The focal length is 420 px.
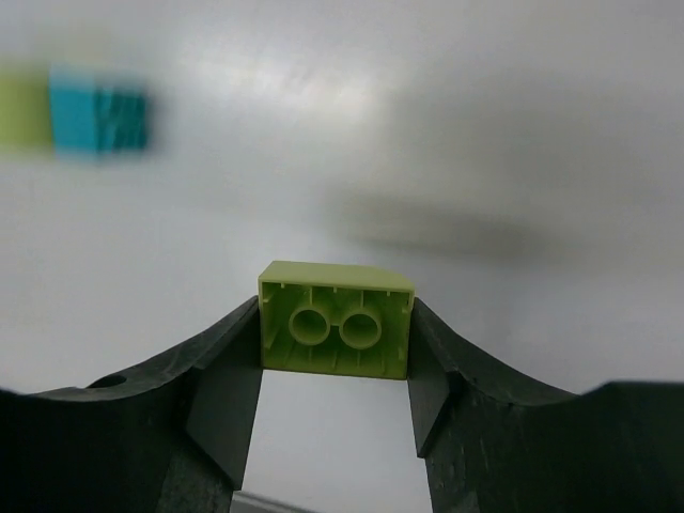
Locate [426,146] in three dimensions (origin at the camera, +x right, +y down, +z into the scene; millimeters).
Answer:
(31, -44, 174)

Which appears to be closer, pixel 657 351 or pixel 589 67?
pixel 589 67

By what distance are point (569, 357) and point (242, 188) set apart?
170 mm

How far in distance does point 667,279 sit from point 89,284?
0.27 m

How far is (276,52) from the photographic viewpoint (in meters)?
0.17

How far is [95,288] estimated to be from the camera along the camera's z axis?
216 mm

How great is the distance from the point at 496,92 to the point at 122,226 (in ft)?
0.59

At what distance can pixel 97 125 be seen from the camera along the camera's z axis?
0.16 m

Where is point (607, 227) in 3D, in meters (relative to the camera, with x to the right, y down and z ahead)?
(0.107, -0.011, 0.174)

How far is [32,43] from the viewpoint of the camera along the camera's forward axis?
181 millimetres

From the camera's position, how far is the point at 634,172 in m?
0.17

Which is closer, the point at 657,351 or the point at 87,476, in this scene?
the point at 87,476

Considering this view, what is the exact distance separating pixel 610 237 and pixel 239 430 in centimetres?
16.2

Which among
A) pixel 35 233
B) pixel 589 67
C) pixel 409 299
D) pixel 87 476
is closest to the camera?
pixel 87 476

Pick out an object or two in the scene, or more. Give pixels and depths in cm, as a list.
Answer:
- pale lime brick (335,305): 12.8 cm

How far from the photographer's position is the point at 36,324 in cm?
22.8

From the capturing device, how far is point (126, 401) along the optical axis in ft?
0.20

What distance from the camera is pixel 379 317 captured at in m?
0.12
